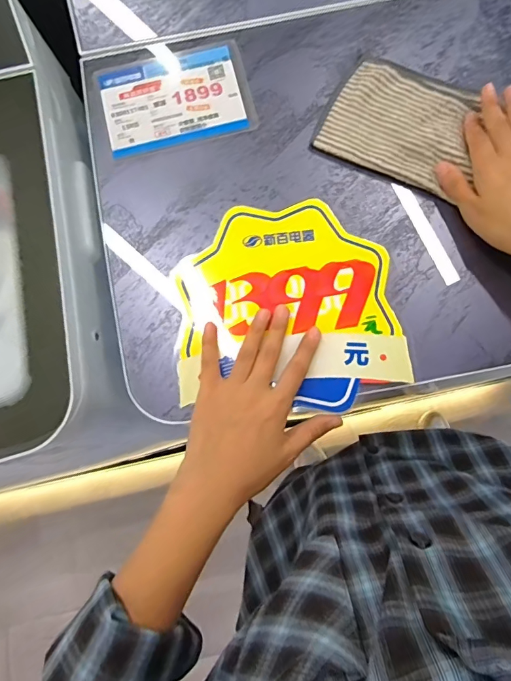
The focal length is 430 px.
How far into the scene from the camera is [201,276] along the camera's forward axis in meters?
0.396

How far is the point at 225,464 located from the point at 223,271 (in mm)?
170

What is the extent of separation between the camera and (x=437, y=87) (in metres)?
0.403

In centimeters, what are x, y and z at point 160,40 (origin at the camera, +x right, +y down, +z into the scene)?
(-10.1, -32.0, 44.1)

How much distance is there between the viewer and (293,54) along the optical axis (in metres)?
0.427

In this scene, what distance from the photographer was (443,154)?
1.268ft

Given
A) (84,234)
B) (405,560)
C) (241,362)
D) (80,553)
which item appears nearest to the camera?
(405,560)

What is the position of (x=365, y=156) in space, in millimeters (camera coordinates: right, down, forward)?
(106, -178, 396)

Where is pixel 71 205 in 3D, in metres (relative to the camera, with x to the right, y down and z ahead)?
(-0.201, -0.149, 0.471)

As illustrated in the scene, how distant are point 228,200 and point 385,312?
0.184 meters

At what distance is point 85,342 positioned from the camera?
17.25 inches

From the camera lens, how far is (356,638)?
22.2cm

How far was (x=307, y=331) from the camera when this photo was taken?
37.7 cm

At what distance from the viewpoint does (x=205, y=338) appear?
1.247ft

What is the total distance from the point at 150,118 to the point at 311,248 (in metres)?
0.215

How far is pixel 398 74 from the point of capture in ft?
1.328

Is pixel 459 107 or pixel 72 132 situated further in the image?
pixel 72 132

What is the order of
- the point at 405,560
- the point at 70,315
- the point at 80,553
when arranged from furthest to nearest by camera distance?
the point at 80,553, the point at 70,315, the point at 405,560

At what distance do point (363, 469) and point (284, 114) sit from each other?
0.361 meters

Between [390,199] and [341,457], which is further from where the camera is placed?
[341,457]

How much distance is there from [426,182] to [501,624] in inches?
13.36

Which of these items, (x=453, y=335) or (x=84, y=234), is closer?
(x=453, y=335)

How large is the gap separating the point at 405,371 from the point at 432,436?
0.134 m
